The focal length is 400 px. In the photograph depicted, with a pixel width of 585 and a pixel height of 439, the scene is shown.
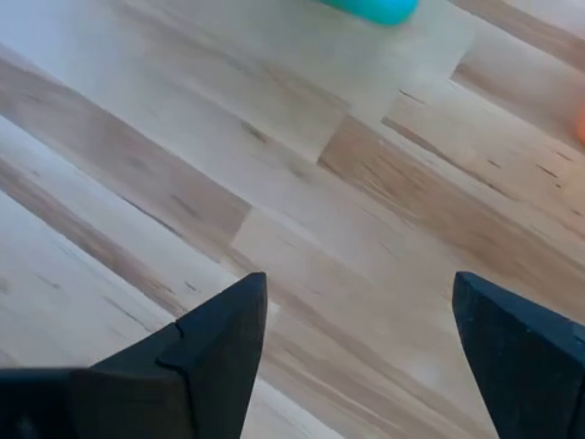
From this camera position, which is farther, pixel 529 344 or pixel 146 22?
pixel 146 22

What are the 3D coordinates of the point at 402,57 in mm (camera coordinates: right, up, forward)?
(71, 104, 250)

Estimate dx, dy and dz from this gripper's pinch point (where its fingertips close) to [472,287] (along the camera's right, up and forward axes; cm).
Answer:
(2.3, 0.3, -1.7)

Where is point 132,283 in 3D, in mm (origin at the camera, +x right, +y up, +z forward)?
(-105, -42, 271)

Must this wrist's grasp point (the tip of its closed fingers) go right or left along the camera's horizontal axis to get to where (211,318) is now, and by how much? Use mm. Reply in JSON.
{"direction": "left", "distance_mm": 36}

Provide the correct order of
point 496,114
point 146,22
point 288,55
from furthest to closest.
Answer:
1. point 146,22
2. point 288,55
3. point 496,114

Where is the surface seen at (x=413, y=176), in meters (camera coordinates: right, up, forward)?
(0.076, 0.027, 0.242)

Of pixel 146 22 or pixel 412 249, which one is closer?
pixel 412 249

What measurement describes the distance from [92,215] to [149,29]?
13.5 centimetres

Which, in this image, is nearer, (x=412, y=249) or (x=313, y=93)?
(x=412, y=249)

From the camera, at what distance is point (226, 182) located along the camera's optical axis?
0.265m

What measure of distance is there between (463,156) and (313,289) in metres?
0.125

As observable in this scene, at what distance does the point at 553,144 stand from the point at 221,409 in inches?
9.62

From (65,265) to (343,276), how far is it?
0.190 meters

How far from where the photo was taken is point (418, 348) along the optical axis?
232mm

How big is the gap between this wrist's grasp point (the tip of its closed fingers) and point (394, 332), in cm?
14.4

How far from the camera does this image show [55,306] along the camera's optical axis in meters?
0.281

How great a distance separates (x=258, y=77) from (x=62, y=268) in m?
0.186

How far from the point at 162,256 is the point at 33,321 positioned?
0.102 meters

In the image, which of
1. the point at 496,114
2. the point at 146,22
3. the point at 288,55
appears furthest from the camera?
the point at 146,22

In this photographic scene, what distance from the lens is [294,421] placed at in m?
0.242

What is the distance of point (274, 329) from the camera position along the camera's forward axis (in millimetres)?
250

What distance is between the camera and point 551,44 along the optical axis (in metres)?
0.232

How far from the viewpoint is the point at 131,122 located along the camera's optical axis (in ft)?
0.927

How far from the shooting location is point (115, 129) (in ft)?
0.933

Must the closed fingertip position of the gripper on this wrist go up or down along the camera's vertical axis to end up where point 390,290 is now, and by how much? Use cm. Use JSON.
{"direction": "down", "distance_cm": 2.5}

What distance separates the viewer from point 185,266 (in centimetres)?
26.5
